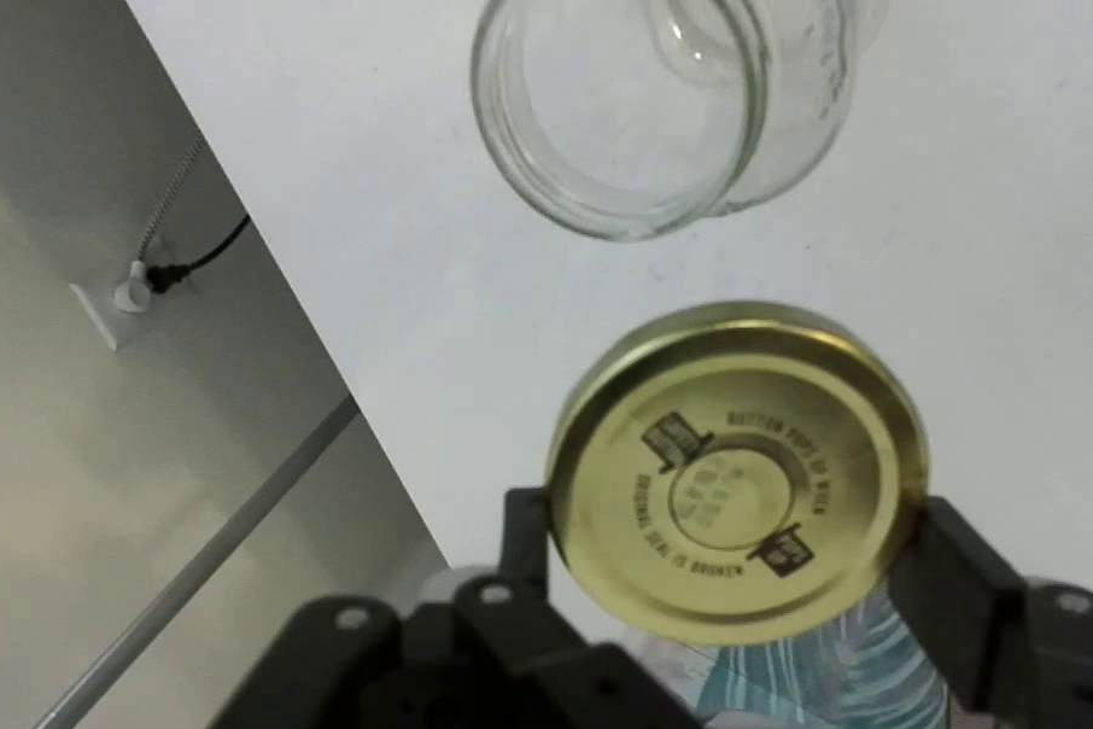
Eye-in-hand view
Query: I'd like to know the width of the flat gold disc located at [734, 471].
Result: 6.5 centimetres.
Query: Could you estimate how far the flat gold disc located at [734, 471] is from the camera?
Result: 15.2 centimetres.
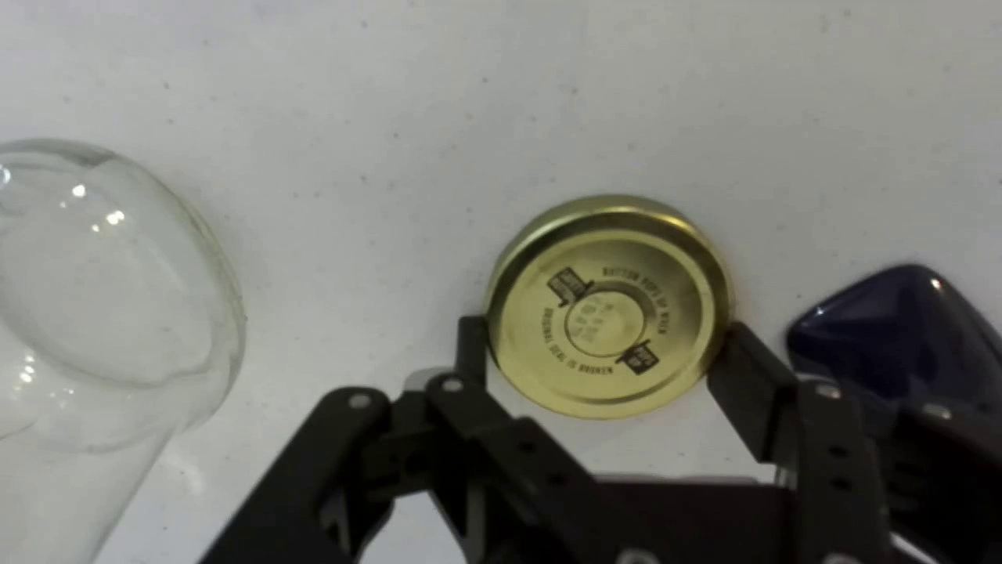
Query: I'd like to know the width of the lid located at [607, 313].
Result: 6.4 centimetres.
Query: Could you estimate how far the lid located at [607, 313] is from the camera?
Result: 15.3 centimetres.
